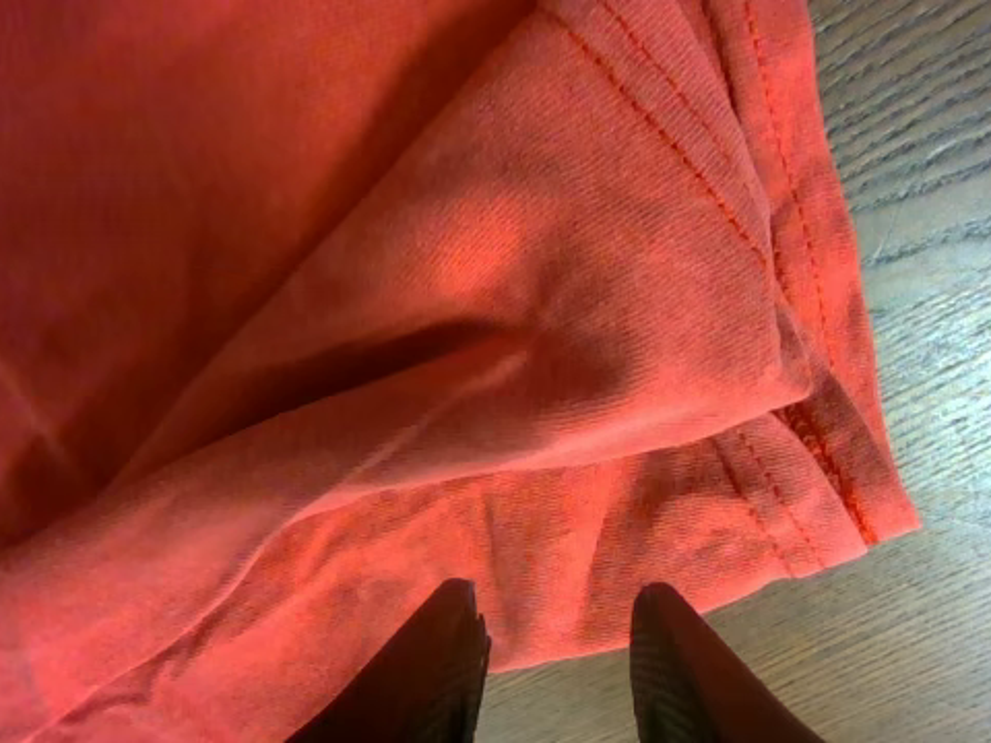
Relative to my fingers, the fabric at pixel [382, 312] is on my left.
According to the wrist camera, the fabric sits relative to the claw's center line at 0.030 metres up.
In the gripper's forward direction, the gap from the tips to the fabric measures 0.043 metres.
